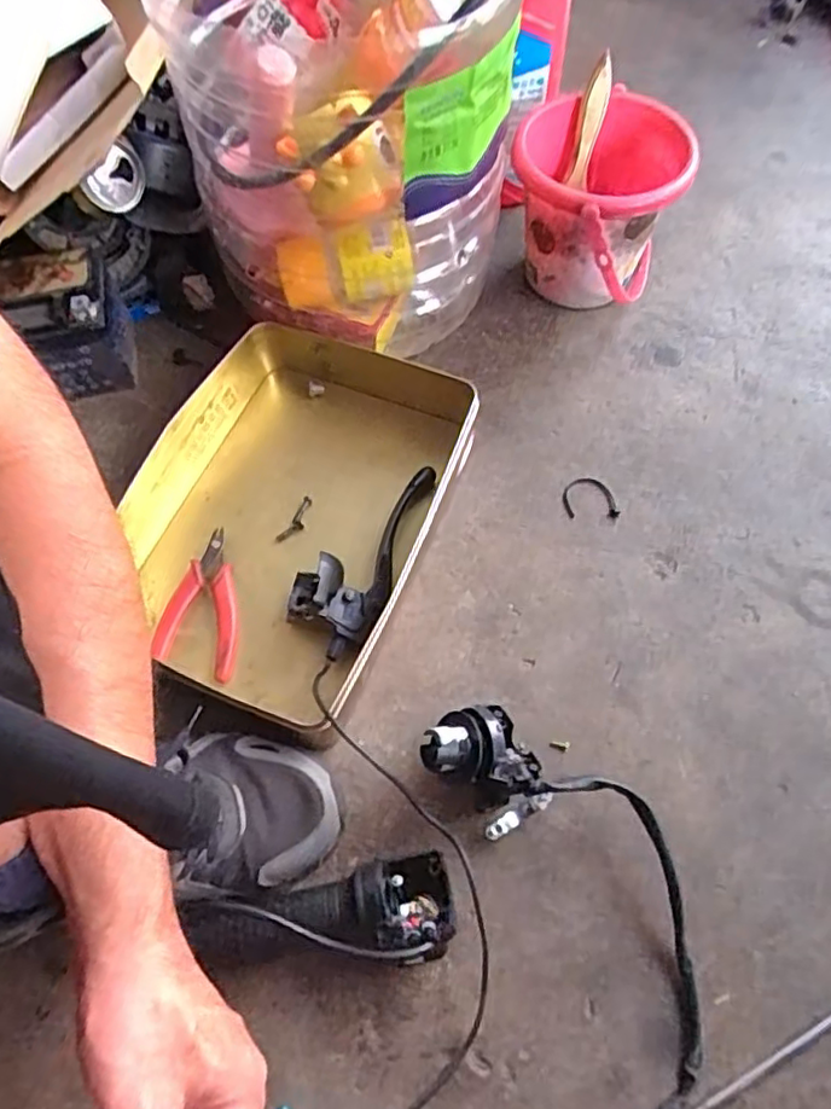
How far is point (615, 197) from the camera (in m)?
0.562
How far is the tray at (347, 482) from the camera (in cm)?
55.1
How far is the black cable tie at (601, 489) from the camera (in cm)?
58.5
